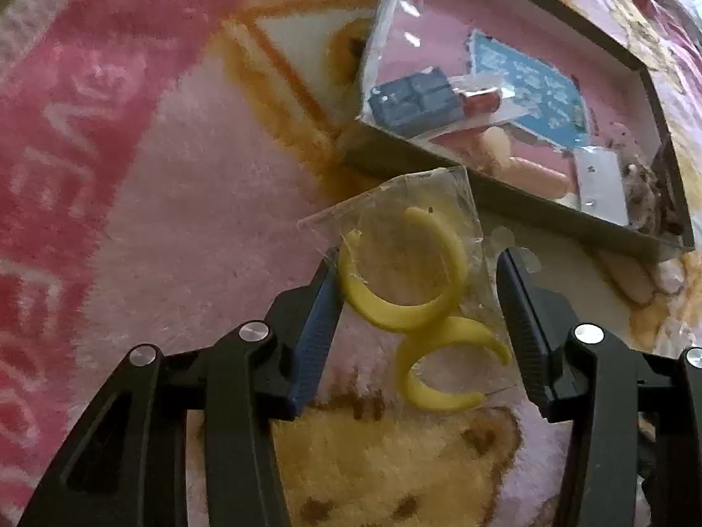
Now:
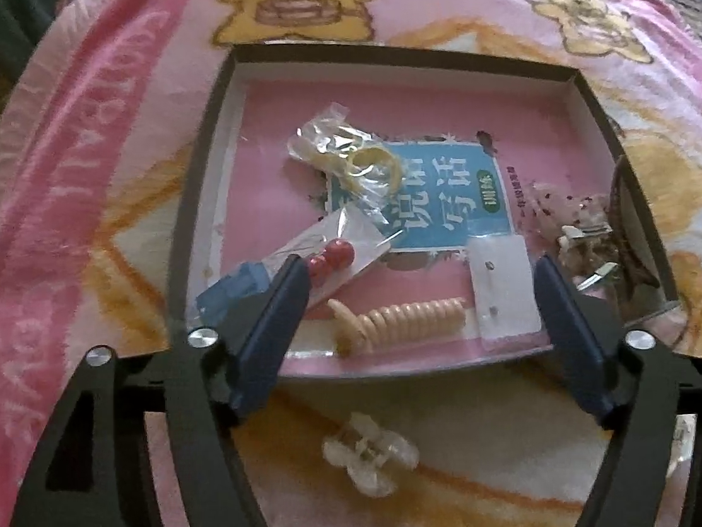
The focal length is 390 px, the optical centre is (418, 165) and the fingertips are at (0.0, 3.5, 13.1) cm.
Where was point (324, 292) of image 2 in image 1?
[471, 124]
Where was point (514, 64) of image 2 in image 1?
[605, 39]
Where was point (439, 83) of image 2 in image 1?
[550, 28]
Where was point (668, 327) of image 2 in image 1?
[672, 278]
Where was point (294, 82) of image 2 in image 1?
out of view
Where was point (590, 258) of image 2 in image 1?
[646, 186]
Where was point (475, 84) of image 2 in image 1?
[573, 41]
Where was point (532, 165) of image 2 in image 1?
[604, 114]
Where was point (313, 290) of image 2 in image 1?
[464, 118]
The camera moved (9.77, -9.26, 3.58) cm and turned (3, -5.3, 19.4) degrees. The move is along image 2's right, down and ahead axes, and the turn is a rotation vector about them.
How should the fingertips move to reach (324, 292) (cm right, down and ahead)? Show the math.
Same point in image 1: (471, 124)
Lens distortion: small
Without the rotation = (471, 124) rotated by (-3, 5.3, -19.4) degrees = (494, 122)
Parallax in x = 494 - 324 = 170 px
Pixels from centre = 494 - 418 = 76 px
Depth = (focal length * move right - pixels from centre * move ahead) / parallax = (390 * 9.77 - 76 * 3.58) / 170 = (3810.3 - 272.08) / 170 = 3538.22 / 170 = 20.8 cm
Right of the camera ~ -5.4 cm
Down from the camera ~ 7.2 cm
Offset = (right, down, depth) - fingertips = (-5.4, 7.2, 20.8) - (0.0, 3.5, 13.1) = (-5.4, 3.7, 7.7) cm
Would closing now pinch that exact spot? no
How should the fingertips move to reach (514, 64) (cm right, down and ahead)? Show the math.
Same point in image 1: (605, 39)
Lens distortion: too large to triangulate
Estimated depth ~ 32.0 cm
Right of the camera ~ 8.2 cm
Down from the camera ~ -8.7 cm
Offset = (right, down, depth) - fingertips = (8.2, -8.7, 32.0) - (0.0, 3.5, 13.1) = (8.2, -12.2, 18.9) cm
Would closing now pinch that exact spot? no
